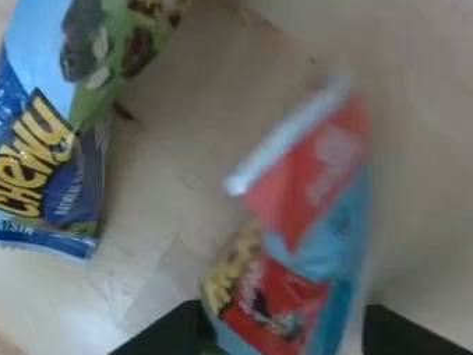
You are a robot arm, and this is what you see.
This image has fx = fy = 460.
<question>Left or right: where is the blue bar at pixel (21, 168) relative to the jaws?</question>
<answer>Left.</answer>
